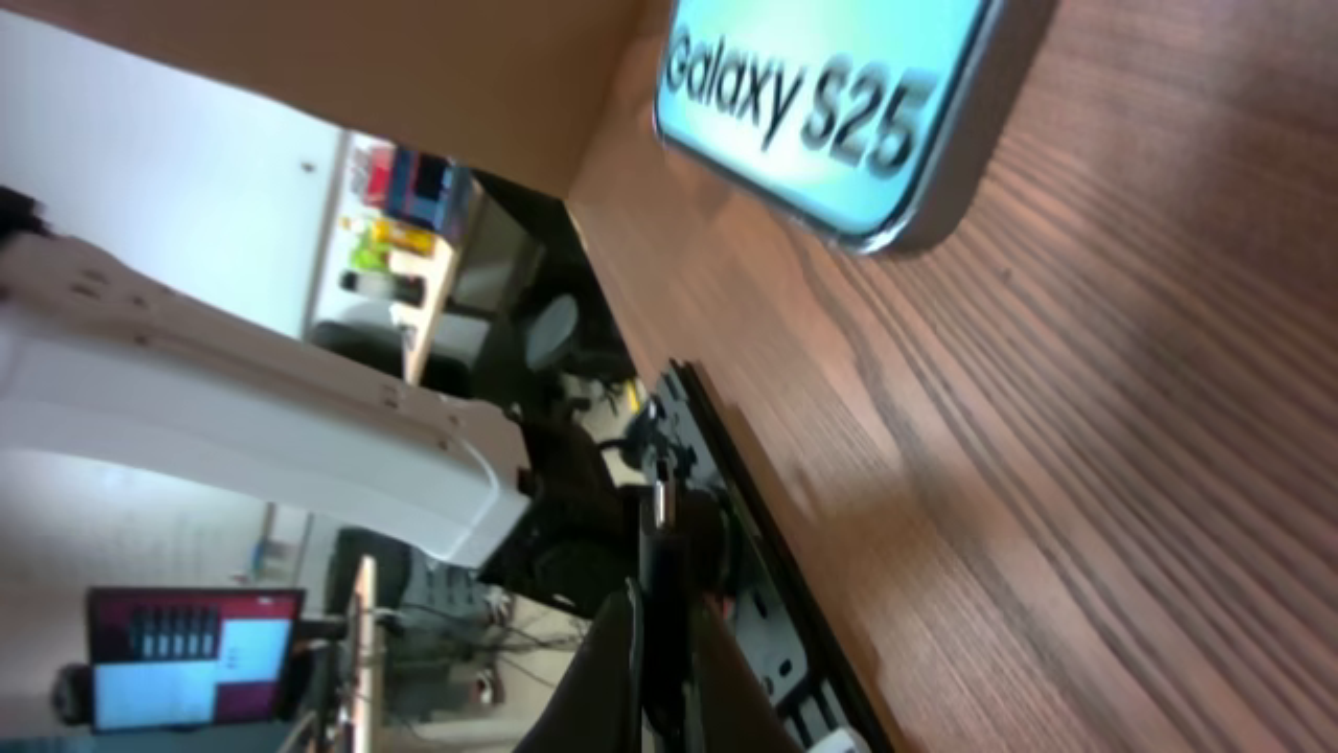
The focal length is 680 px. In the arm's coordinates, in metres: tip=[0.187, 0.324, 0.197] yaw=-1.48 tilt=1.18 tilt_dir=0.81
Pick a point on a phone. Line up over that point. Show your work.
Phone: pixel (833, 97)
Going straight down, the gripper lands at: (1260, 622)
Error right in the image ≈ 0.046 m, after correcting for the viewing angle (in raw pixels, the point is left of the landing spot)
Error up in the image ≈ 0.054 m
Image right, in the arm's axes = (cos(yaw), sin(yaw)) = (cos(-1.48), sin(-1.48)) = (0.091, -0.996)
Image up, in the arm's axes = (-sin(yaw), cos(yaw)) = (0.996, 0.091)
Move = error right × image right + error up × image up = 0.046 × (0.091, -0.996) + 0.054 × (0.996, 0.091) = (0.058, -0.041) m
Target = tip + move = (0.187, 0.324) + (0.058, -0.041) = (0.245, 0.283) m
Length of the move = √(0.058² + (-0.041)²) = 0.071 m
Lined up already (within 0.02 m)? 0.071 ≥ 0.02, so no
